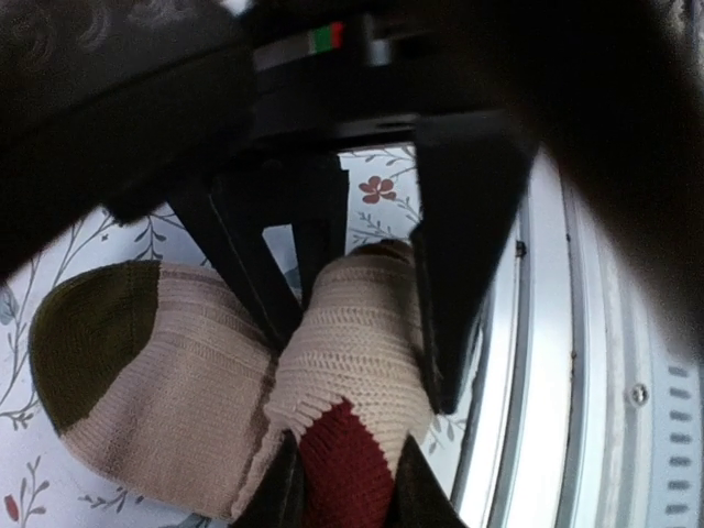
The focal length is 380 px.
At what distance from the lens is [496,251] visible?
6.3cm

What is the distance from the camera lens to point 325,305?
0.313 feet

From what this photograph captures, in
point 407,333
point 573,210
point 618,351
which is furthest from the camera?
point 573,210

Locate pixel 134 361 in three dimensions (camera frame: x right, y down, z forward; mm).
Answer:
(-72, 35, 110)

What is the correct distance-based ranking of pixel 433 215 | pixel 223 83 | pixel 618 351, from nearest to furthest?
pixel 223 83
pixel 433 215
pixel 618 351

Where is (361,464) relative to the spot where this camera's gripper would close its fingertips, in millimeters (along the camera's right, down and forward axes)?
(2, -10, -25)

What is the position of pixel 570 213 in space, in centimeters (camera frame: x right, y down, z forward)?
(12.0, -2.4, 17.9)

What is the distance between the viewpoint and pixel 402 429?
0.079 meters

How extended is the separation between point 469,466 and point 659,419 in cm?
9.7

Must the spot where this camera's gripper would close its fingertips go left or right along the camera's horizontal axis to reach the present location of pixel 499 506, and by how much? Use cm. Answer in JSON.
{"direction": "right", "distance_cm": 5.2}

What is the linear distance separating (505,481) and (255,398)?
92mm

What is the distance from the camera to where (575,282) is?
0.511 feet

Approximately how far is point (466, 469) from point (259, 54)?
13.6 cm

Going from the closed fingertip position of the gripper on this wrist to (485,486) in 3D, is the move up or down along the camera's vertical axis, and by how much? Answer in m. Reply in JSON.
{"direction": "down", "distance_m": 0.028}

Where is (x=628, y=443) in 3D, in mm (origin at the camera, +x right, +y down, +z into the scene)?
(116, 77, 113)

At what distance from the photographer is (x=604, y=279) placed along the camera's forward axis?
156 millimetres

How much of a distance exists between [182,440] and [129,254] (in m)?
0.089

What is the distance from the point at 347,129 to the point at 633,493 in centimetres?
16.9

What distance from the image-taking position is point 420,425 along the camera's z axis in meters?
0.086

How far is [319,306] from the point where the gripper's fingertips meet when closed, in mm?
40

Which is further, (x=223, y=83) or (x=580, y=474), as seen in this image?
(x=580, y=474)

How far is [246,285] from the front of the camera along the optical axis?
9.9 cm

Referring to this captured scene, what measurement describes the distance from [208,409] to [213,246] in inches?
2.08

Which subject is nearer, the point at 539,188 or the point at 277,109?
the point at 277,109

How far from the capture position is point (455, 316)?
0.074 m

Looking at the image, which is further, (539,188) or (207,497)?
(539,188)

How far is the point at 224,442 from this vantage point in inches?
4.04
